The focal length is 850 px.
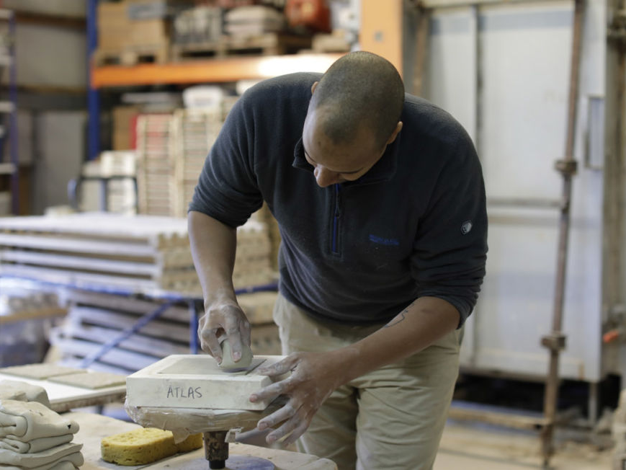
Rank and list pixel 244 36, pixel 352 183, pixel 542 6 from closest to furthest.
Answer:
pixel 352 183
pixel 542 6
pixel 244 36

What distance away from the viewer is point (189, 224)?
2709mm

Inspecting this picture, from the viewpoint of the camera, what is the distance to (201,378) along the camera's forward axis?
2128 millimetres

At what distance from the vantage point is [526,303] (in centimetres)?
541

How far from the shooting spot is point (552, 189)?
528 cm

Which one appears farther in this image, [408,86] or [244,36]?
[244,36]

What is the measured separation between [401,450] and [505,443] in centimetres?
298

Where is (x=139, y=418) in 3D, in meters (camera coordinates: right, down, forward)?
(-0.44, 0.46, 2.16)

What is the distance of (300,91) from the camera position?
2.42 metres

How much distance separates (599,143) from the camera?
5.11m

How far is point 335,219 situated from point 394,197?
182 mm

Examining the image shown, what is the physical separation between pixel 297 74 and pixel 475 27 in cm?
318

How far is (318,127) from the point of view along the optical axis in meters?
2.00

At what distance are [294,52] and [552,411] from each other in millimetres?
5376

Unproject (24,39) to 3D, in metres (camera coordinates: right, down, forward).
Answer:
(-3.90, -2.65, 11.59)

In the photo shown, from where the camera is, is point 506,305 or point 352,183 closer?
point 352,183

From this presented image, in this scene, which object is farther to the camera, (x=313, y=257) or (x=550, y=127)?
(x=550, y=127)

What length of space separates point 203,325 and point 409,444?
73cm

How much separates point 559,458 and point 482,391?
1337 mm

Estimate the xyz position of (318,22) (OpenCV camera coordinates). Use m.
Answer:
(0.06, -2.17, 8.67)

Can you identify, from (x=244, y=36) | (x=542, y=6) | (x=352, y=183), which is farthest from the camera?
(x=244, y=36)

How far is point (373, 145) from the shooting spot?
2.04 meters

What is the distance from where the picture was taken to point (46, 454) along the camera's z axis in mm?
2179
